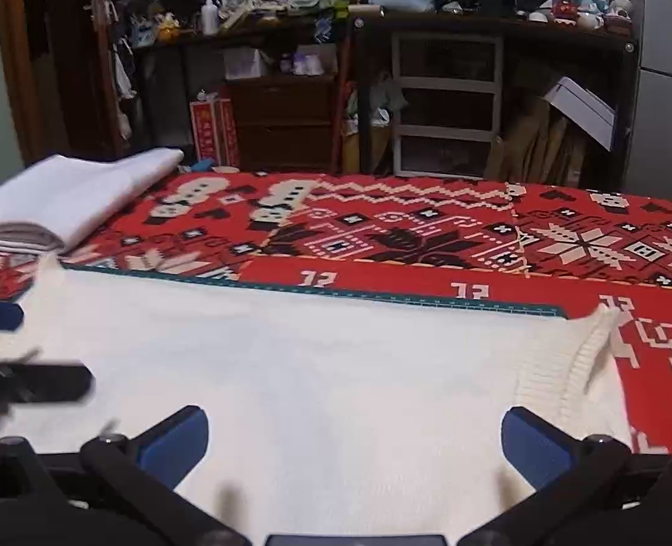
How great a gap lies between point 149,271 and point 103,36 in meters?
1.921

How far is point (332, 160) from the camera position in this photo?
172.0cm

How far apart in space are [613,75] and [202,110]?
1.750 metres

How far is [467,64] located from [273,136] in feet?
2.796

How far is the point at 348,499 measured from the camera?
0.168 m

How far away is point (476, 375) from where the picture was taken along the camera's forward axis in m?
0.220

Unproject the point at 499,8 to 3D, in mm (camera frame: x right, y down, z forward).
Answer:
(525, -884, 1260)

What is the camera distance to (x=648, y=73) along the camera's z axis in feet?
3.654

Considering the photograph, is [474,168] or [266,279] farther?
[474,168]

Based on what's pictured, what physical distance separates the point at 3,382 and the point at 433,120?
187.1 centimetres

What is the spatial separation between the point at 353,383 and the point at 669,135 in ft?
5.069

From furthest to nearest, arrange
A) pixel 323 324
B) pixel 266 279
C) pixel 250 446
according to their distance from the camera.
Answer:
pixel 266 279, pixel 323 324, pixel 250 446

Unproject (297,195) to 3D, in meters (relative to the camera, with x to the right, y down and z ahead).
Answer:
(-0.043, -0.086, 0.504)

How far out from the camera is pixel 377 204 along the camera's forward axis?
466mm

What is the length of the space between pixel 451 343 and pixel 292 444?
0.105m

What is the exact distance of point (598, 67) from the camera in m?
1.312

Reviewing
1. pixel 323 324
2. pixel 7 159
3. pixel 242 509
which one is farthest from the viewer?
pixel 7 159

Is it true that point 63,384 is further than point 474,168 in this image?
No

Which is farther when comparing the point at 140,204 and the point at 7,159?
the point at 7,159

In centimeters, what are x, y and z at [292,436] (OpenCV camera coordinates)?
(-2.0, 7.4, 20.0)

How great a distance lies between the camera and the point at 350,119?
5.553ft

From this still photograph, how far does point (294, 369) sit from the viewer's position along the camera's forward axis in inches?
9.45

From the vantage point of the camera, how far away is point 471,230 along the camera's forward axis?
40.0 cm
